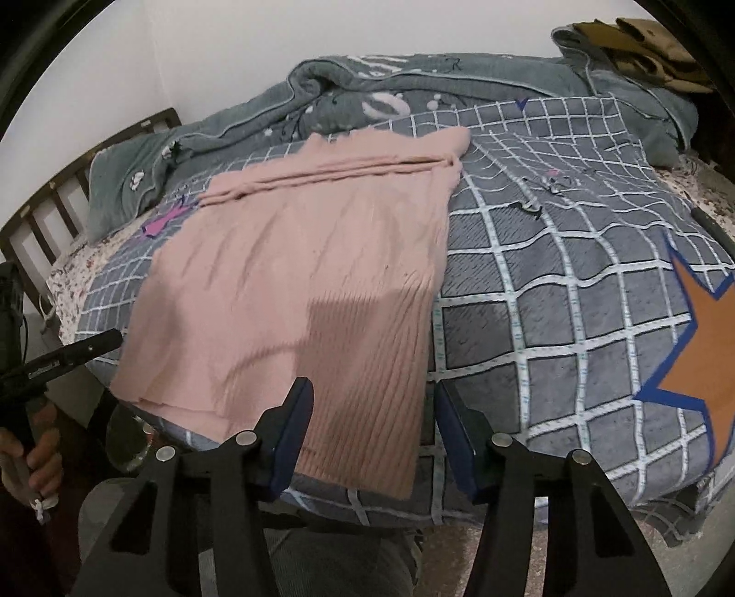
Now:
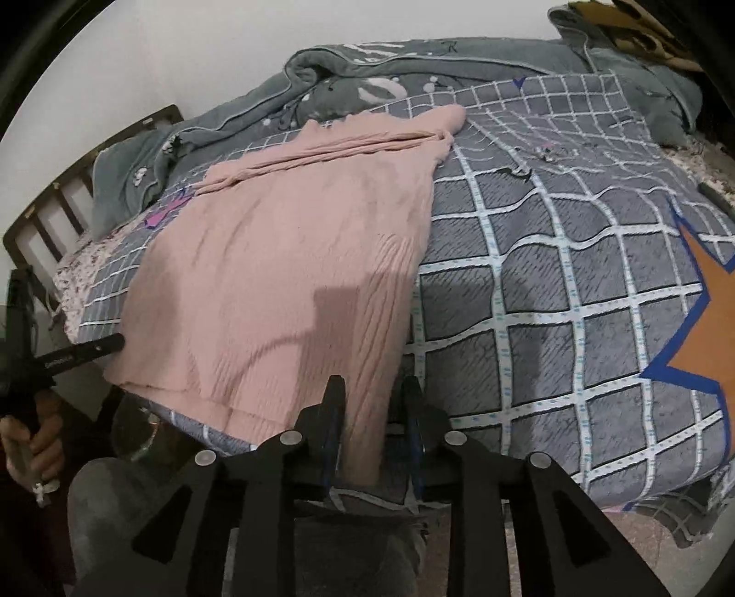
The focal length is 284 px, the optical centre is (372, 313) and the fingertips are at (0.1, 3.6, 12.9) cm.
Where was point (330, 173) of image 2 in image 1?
[340, 194]
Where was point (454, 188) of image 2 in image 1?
[469, 221]
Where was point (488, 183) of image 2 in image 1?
[501, 219]
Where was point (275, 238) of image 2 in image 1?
[286, 259]
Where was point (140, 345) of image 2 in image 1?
[149, 361]
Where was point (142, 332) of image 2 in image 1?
[150, 348]
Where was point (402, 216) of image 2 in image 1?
[418, 247]
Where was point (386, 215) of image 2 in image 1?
[400, 243]
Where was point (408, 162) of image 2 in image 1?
[420, 189]
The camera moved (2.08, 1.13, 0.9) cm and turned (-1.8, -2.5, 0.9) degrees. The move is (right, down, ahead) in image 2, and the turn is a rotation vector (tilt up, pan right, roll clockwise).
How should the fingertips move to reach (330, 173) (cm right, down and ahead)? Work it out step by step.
Match in image 1: (340, 194)
Lens distortion: too large to triangulate
Estimated depth ≈ 22.9 cm
Right of the camera ≈ -3.7 cm
Down from the camera ≈ -12.5 cm
Offset = (right, down, depth) - fingertips = (-3.7, -12.5, 22.9) - (0.1, 3.6, 12.9) = (-3.8, -16.1, 10.0) cm
Between the fingers? no
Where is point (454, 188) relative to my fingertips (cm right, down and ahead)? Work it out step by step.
Match in image 1: (469, 221)
Lens distortion: significant, but it mostly cancels in the depth
Corrected for the turn = (469, 221) rotated by (1.8, 2.5, -0.9) degrees = (483, 208)
Parallax in x = 483 - 454 = 29 px
Pixels from centre = 483 - 372 = 111 px
Depth = (focal length · move right - pixels from centre · move ahead) / parallax = (284 · 2.08 - 111 · 0.9) / 29 = (590.72 - 99.9) / 29 = 490.82 / 29 = 16.9 cm
Right of the camera ≈ 5.4 cm
Down from the camera ≈ -8.3 cm
Offset = (right, down, depth) - fingertips = (5.4, -8.3, 16.9) - (0.1, 3.6, 12.9) = (5.3, -11.9, 4.0) cm
Between the fingers? no
